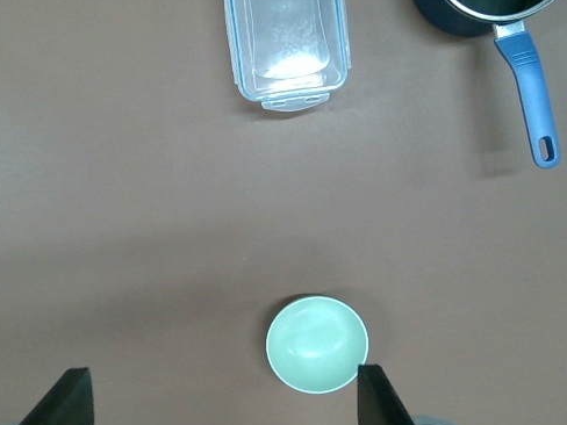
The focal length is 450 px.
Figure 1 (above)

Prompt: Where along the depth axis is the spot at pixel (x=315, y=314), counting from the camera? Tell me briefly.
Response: The spot at pixel (x=315, y=314) sits about 64.0 centimeters away.

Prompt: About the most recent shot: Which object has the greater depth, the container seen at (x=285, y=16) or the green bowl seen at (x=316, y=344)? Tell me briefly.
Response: That's the green bowl.

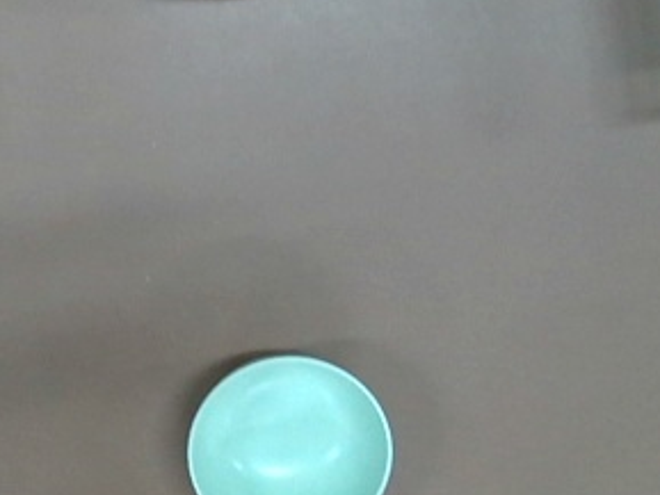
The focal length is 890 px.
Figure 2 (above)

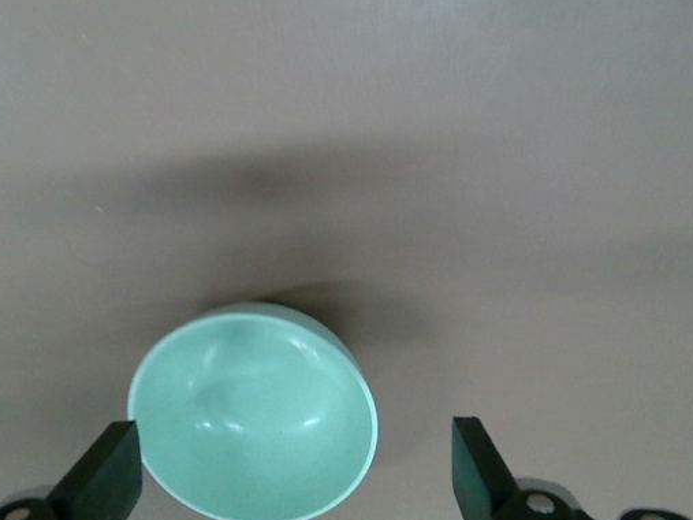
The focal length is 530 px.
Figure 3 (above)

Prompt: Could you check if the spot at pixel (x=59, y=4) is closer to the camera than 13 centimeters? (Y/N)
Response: N.

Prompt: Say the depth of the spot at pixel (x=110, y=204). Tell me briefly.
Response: The spot at pixel (x=110, y=204) sits about 29.4 centimeters away.

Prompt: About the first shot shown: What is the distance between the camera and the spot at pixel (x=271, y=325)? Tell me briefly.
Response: That's 61.6 centimeters.

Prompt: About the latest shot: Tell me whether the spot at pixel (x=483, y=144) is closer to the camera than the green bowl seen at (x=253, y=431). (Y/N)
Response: Y.

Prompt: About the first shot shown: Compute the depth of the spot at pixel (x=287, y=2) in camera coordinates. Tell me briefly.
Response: Close to 55.3 centimeters.

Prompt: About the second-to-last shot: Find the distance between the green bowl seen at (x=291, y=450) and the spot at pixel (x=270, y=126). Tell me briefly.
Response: The distance is about 23.1 centimeters.

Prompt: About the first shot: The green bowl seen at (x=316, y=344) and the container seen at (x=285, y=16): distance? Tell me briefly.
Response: Around 44.2 centimeters.

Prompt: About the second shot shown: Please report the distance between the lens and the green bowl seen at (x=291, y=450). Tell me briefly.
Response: 64.2 centimeters.

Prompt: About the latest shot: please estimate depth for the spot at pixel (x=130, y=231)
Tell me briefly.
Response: The camera is 30.0 centimeters from the spot at pixel (x=130, y=231).

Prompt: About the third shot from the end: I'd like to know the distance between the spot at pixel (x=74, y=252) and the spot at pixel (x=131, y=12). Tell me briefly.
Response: Close to 34.1 centimeters.

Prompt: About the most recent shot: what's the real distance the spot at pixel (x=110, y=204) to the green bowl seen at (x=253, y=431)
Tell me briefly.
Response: Close to 16.3 centimeters.

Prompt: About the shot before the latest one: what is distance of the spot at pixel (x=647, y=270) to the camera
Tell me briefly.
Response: About 65.4 centimeters.

